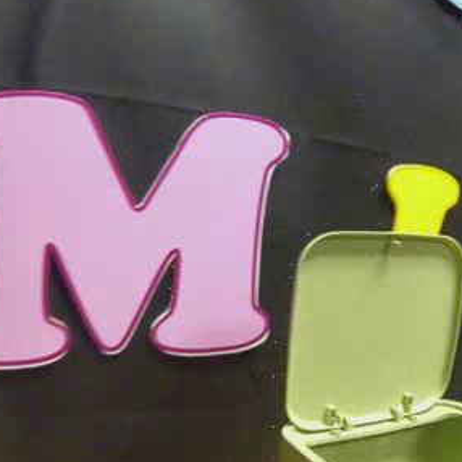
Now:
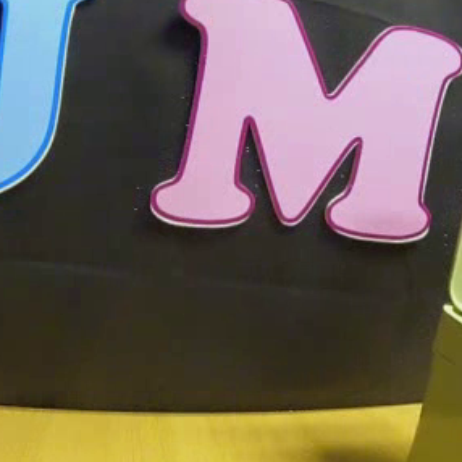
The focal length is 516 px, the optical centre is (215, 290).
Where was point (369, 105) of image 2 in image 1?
[183, 212]
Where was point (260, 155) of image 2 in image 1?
[68, 284]
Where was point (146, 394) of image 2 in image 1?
out of view
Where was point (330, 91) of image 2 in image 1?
[137, 202]
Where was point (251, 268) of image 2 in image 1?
[79, 400]
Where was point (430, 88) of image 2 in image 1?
[251, 180]
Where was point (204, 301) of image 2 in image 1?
[36, 436]
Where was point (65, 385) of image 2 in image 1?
out of view
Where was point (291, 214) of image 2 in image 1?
[112, 341]
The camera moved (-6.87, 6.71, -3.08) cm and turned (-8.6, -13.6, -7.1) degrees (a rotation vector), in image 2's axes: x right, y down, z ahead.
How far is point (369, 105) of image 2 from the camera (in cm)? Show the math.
Match in image 1: (183, 212)
Lens distortion: too large to triangulate
Depth: about 52.9 cm
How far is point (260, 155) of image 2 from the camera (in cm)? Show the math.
Match in image 1: (68, 284)
Lens distortion: too large to triangulate
Depth: about 53.5 cm
